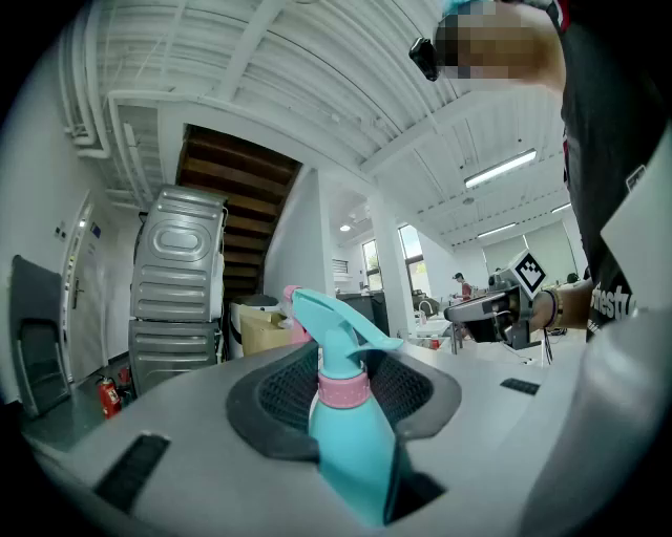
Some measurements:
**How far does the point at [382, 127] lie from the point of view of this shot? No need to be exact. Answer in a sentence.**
It's about 4 feet away.

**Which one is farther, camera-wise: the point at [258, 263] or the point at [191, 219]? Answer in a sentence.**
The farther one is the point at [258, 263].

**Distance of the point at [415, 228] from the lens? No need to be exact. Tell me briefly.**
Looks like 10 feet.

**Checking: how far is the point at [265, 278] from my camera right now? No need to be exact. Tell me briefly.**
9 feet.

